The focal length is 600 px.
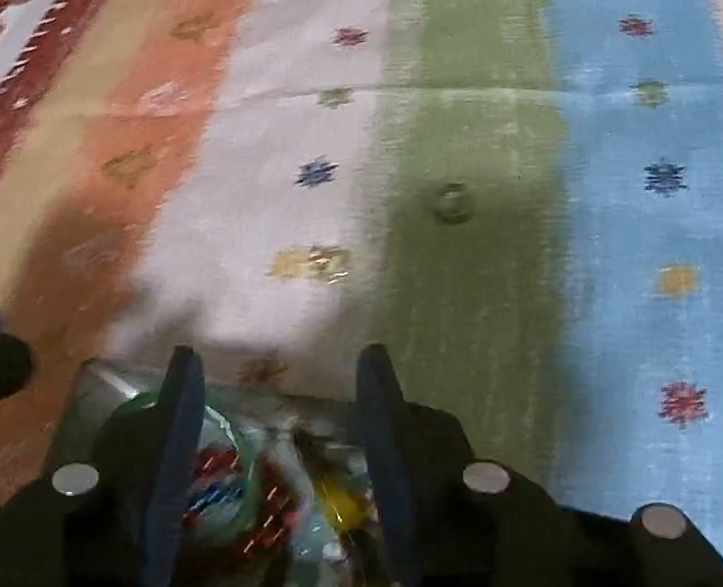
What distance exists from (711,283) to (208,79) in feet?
1.116

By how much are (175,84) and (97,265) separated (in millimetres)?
150

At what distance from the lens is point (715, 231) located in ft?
0.846

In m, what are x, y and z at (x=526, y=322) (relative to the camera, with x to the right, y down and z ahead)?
(0.075, 0.014, 0.266)

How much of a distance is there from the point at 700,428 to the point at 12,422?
345mm

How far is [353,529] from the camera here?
219mm

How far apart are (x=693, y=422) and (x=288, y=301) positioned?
0.199 m

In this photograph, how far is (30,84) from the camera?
17.77 inches

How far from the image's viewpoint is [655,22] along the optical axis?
1.052 ft

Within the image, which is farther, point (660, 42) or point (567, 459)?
point (660, 42)

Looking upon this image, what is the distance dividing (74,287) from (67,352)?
0.043m

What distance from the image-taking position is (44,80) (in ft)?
1.476

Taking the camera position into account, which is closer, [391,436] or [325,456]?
[391,436]

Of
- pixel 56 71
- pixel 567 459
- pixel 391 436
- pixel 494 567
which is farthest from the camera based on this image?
pixel 56 71

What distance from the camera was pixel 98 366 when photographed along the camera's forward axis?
23.0cm

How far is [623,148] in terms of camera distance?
29.2 centimetres

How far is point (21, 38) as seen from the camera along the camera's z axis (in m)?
0.498

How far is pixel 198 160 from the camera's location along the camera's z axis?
0.356 meters

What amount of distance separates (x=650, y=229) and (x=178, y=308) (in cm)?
24.3

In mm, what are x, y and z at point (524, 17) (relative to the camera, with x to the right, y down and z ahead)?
(110, -174, 350)

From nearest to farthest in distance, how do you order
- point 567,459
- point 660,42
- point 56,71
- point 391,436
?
point 391,436
point 567,459
point 660,42
point 56,71

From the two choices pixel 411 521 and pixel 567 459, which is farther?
pixel 567 459

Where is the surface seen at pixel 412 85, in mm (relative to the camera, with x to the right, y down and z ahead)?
(33, -123, 344)
